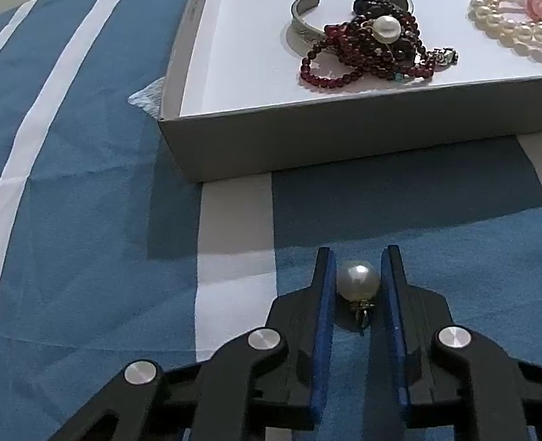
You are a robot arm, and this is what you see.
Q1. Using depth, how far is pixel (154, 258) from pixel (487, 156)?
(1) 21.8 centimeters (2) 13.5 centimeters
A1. 2

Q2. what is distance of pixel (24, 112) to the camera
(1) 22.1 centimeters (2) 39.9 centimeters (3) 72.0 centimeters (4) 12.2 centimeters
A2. 1

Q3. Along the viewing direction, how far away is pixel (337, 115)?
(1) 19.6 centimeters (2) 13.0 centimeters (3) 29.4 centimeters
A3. 2

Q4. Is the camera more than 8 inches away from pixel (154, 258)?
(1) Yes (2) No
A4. 2

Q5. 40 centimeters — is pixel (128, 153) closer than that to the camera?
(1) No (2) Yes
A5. 2

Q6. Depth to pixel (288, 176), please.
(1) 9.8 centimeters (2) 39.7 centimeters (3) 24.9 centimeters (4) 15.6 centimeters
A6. 4

